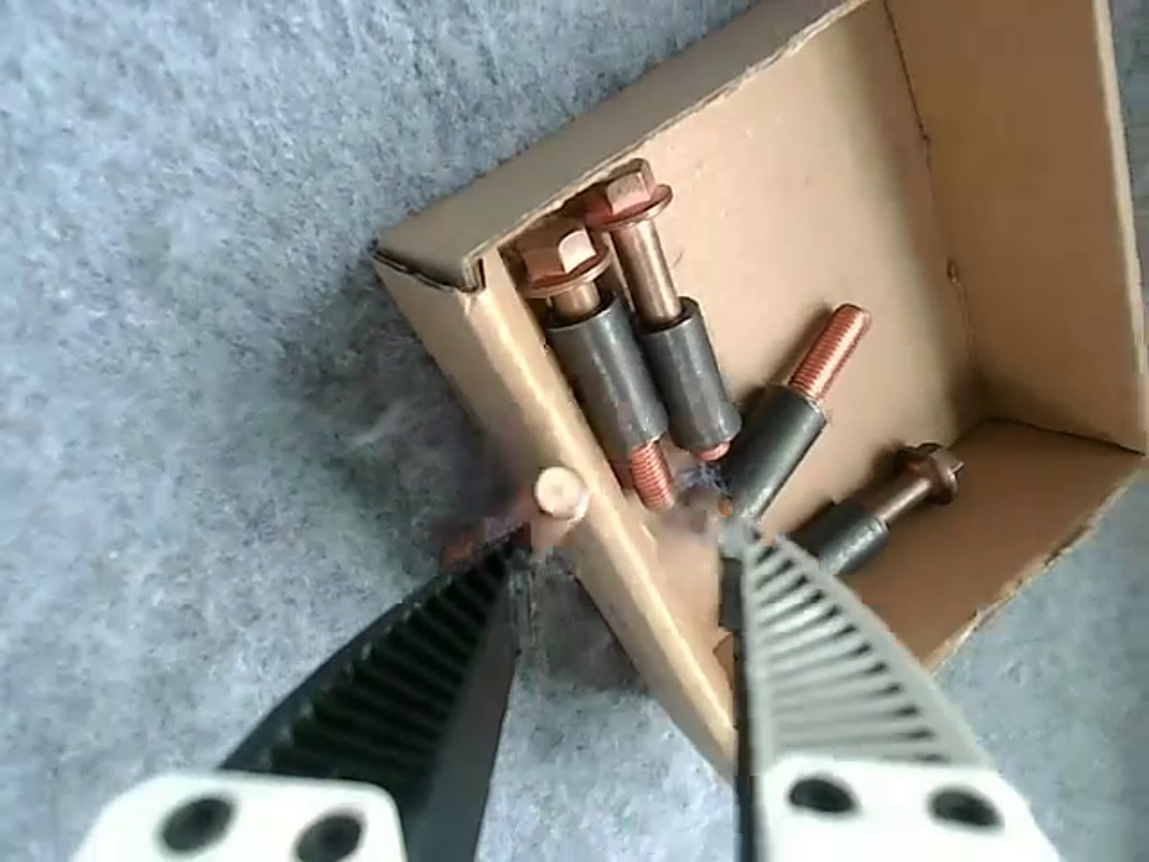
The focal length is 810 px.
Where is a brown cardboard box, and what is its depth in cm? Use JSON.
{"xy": [911, 160], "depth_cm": 21.6}
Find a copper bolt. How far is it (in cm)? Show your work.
Pixel: (848, 324)
Endpoints: (802, 394), (859, 307)
Size in pixels = √((859 - 802)² + (394 - 307)²) = 104 px
True size ≈ 2.7 cm
Depth = focal length · true size / size in pixels = 810 · 2.7 / 104 = 21.0 cm
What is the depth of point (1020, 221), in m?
0.208
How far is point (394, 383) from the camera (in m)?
0.169
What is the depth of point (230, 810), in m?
0.073
